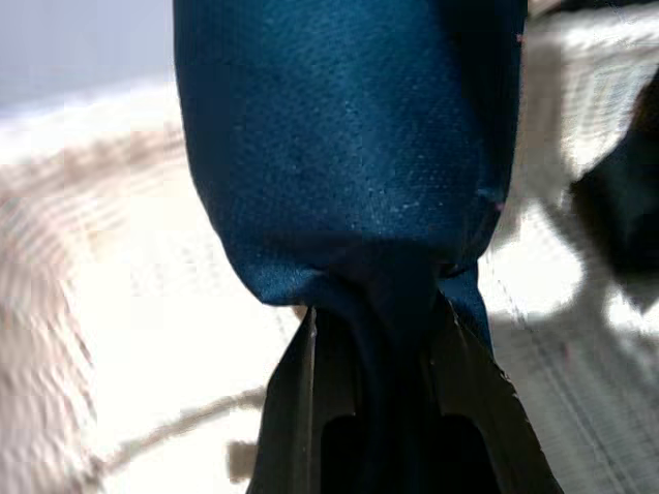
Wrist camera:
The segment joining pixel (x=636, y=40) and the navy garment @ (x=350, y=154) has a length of 0.22 meters.
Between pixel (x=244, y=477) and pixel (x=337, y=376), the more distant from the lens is pixel (x=244, y=477).
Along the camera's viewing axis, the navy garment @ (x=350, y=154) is 0.08 meters out.
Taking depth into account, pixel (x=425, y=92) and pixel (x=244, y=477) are 0.15 meters apart.
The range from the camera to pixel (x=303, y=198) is 0.08 meters.
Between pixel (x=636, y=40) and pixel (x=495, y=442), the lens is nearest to pixel (x=495, y=442).
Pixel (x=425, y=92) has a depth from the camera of 0.08 meters.
